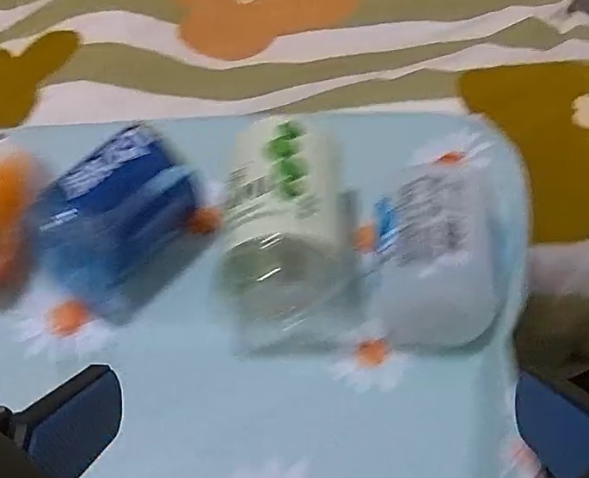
> How far from the camera would you say the point at <70, 446> is? Reply in plain English.
The point at <70, 446> has a depth from the camera of 109 millimetres.
> How far is the point at <13, 272> away from the point at <70, 446>? Reply in plain English.
The actual distance between the point at <13, 272> and the point at <70, 446> is close to 274 millimetres.
> In the actual world, the point at <563, 465> is how far from the point at <203, 123>? Reply in plain English.
The real-world distance between the point at <563, 465> and the point at <203, 123> is approximately 359 millimetres.
> Which sits further from the lens, the point at <13, 272> or the point at <395, 446>? Reply in plain English.
Between the point at <395, 446> and the point at <13, 272>, the one lying at greater depth is the point at <13, 272>.
> If I'm looking through this camera, how far away is the point at <203, 123>? Reply in plain English.
In this image, the depth of the point at <203, 123> is roughly 427 millimetres.
> Say which is nearer to the lens: the point at <37, 210> or the point at <447, 25>. Reply in plain English.
Between the point at <37, 210> and the point at <447, 25>, the one closer to the camera is the point at <37, 210>.
> How far off is the point at <563, 465> from whoever took this picture? Reply in plain English.
The distance between the lens and the point at <563, 465> is 110 millimetres.
